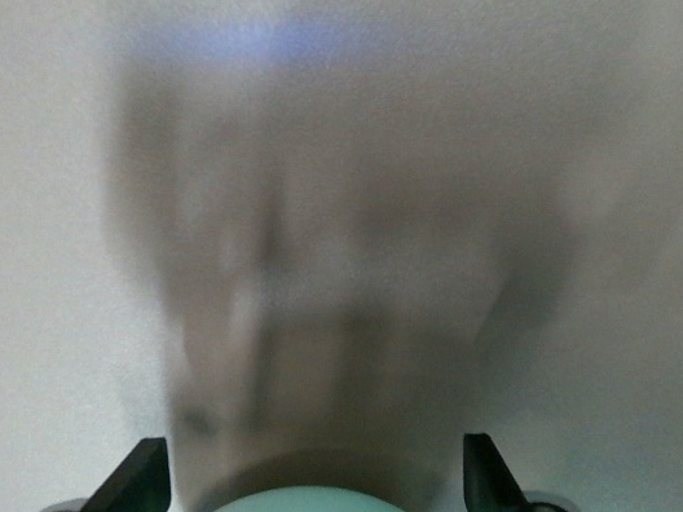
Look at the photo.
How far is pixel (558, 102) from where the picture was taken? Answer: 4.8 in
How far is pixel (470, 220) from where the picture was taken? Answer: 5.4 in
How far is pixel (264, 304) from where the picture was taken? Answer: 5.9 in
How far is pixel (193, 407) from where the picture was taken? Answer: 6.7 in
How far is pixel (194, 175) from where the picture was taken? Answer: 5.2 in
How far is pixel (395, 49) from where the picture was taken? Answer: 4.6 in
